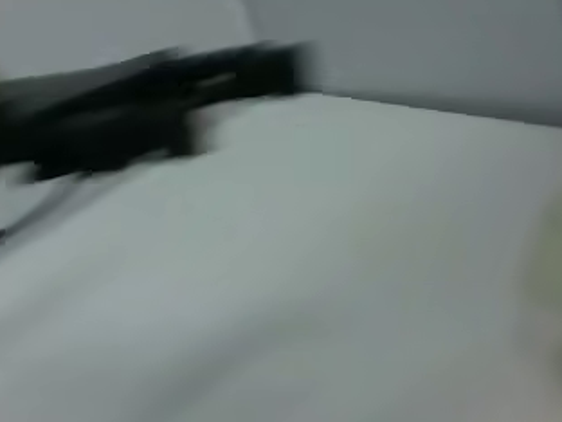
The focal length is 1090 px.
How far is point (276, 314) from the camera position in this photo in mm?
673

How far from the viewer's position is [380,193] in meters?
0.759

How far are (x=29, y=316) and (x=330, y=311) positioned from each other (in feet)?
0.890

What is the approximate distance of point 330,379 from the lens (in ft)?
1.932

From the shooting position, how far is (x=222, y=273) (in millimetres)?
752

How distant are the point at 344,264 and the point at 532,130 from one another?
167mm

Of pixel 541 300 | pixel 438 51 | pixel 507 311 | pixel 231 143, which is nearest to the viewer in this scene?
pixel 541 300

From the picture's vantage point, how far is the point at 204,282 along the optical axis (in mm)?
750

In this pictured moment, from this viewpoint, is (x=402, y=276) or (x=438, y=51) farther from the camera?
(x=438, y=51)

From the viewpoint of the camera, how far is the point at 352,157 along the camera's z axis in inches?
32.79

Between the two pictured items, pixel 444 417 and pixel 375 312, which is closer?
pixel 444 417

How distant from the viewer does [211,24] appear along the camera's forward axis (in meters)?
1.023

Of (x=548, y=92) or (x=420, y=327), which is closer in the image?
(x=420, y=327)

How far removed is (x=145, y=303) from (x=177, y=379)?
0.115 meters

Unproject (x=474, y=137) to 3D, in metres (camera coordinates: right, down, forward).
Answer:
(0.137, -0.052, 0.776)

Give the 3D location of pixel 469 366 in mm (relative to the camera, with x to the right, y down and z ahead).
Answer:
(93, 77, 550)

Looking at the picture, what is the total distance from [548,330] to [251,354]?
0.178 metres

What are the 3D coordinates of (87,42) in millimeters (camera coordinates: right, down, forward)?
(-173, -150, 961)

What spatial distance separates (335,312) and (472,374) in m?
0.121

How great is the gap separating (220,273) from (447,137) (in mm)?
193

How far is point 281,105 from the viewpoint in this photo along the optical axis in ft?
3.304

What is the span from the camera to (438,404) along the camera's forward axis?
534 mm

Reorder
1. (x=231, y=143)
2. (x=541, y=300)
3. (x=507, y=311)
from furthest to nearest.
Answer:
1. (x=231, y=143)
2. (x=507, y=311)
3. (x=541, y=300)
